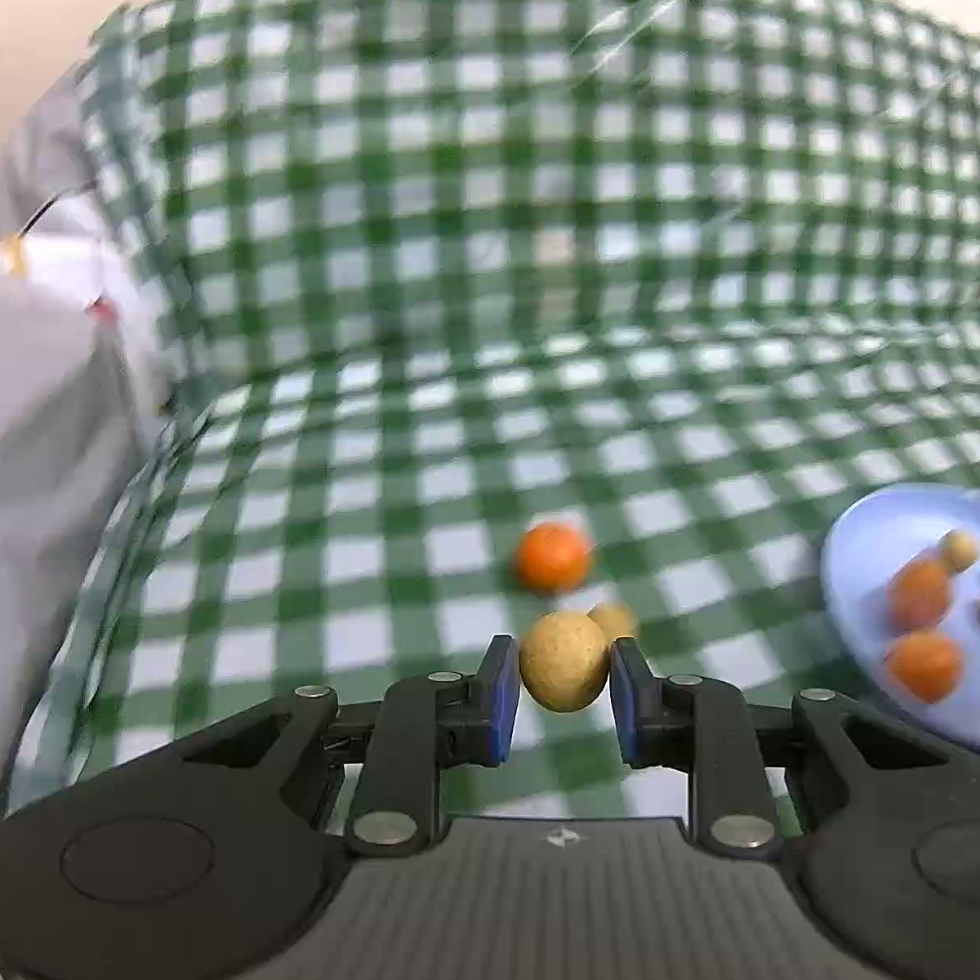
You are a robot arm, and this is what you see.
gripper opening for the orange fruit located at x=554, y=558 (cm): 3.9
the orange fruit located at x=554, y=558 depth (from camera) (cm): 31.6
